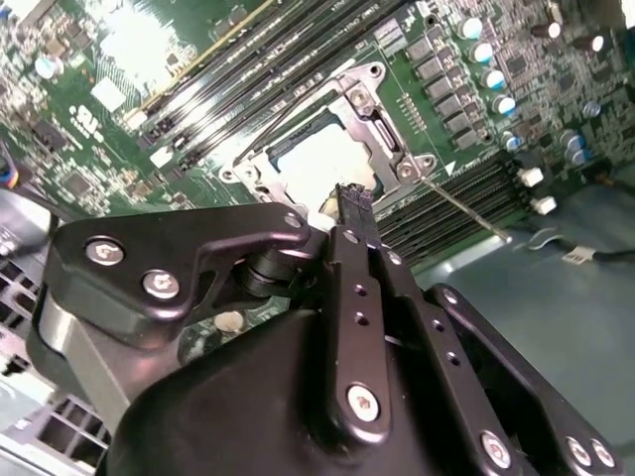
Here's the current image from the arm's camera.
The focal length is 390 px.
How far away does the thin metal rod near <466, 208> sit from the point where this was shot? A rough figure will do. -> ~223 millimeters
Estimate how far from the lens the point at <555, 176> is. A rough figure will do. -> ~216 millimeters
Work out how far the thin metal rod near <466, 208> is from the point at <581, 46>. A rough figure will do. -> ~92 millimeters
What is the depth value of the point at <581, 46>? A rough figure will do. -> ~178 millimeters
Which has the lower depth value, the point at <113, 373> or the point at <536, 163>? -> the point at <113, 373>
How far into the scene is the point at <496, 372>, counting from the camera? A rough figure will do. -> ~100 millimeters
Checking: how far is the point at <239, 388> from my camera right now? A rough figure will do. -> ~64 millimeters
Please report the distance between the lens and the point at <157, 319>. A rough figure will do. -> ~66 millimeters
